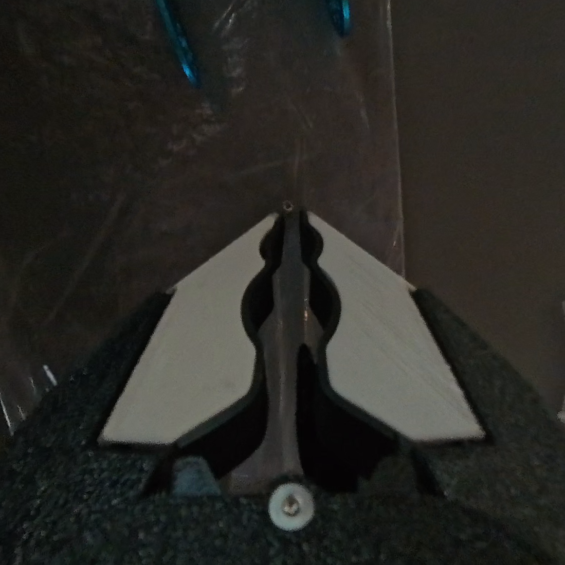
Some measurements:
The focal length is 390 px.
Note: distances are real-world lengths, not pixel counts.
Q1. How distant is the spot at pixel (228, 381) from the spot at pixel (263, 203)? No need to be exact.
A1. 94 millimeters

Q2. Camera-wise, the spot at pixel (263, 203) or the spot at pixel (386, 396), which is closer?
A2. the spot at pixel (386, 396)

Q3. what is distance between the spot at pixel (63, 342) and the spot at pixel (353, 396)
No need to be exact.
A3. 145 millimeters

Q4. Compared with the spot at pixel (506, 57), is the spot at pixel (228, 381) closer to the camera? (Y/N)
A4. Y

